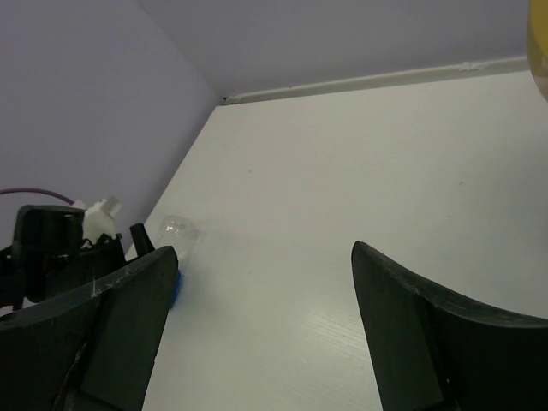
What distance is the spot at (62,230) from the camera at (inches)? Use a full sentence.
The spot at (62,230) lies at roughly 16.6 inches from the camera.
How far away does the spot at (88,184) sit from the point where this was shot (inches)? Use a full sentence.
The range from the camera to the spot at (88,184) is 28.8 inches.
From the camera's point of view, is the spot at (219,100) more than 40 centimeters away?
Yes
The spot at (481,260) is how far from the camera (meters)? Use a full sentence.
Looking through the camera, the spot at (481,260) is about 0.372 meters away.
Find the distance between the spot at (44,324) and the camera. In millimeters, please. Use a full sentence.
The spot at (44,324) lies at roughly 68 millimeters from the camera.
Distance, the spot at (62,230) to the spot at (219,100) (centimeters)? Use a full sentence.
The real-world distance between the spot at (62,230) and the spot at (219,100) is approximately 63.1 centimeters.
